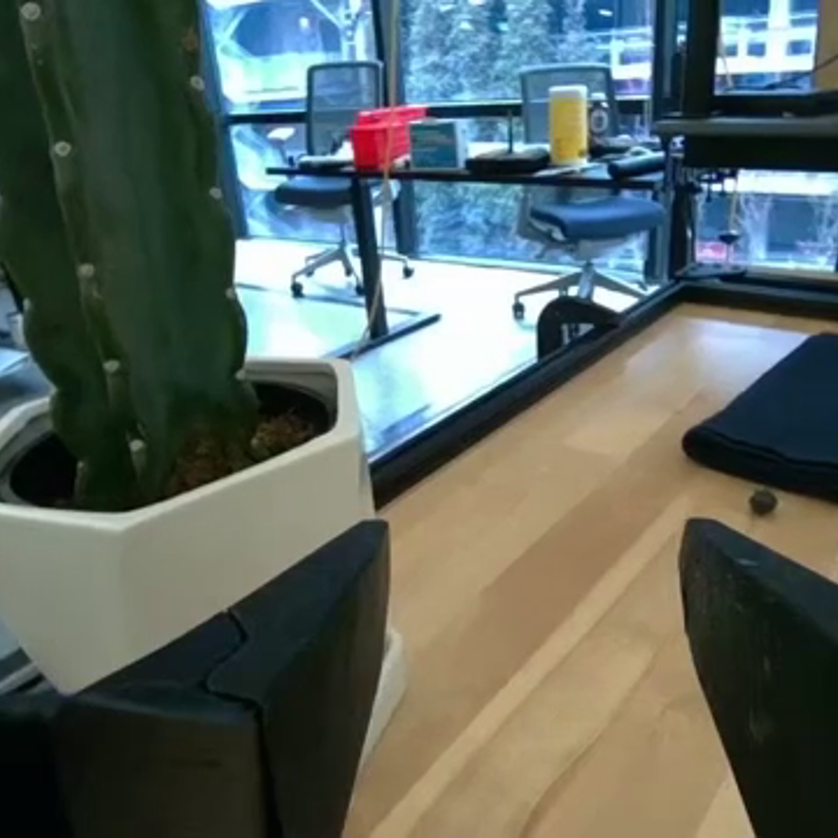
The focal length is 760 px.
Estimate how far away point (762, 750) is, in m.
0.08
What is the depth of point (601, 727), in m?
0.30
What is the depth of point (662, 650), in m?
0.34
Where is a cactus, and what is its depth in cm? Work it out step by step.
Location: (84, 91)
Opposite edges: (6, 261), (222, 203)
Size in pixels = sqrt((222 - 6)^2 + (261 - 203)^2) = 224 px
Physical size: about 6.3 cm
Depth = focal length * physical size / size in pixels = 760 * 6.3 / 224 = 21.4 cm
